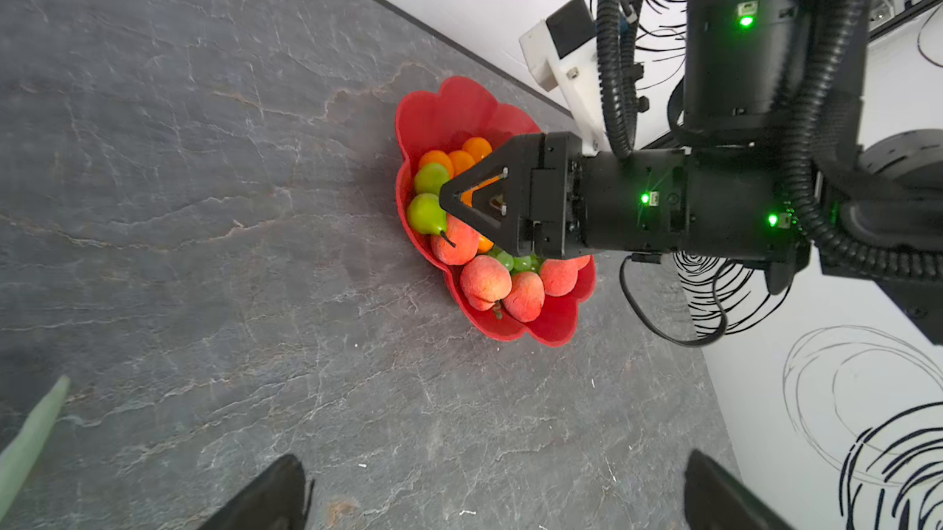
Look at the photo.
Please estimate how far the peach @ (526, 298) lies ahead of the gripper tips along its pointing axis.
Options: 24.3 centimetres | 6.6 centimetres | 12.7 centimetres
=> 24.3 centimetres
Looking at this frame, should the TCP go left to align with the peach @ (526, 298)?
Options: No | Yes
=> No
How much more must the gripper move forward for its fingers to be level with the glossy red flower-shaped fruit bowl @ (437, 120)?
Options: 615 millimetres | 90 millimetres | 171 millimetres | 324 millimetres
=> 324 millimetres
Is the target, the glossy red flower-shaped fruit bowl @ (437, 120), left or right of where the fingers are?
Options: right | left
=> left
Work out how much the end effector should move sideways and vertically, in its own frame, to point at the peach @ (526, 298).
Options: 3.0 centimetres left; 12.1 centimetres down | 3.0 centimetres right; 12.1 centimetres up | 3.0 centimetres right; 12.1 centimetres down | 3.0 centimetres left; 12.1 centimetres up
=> 3.0 centimetres right; 12.1 centimetres down
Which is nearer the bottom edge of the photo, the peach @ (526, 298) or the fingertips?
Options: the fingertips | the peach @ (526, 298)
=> the fingertips
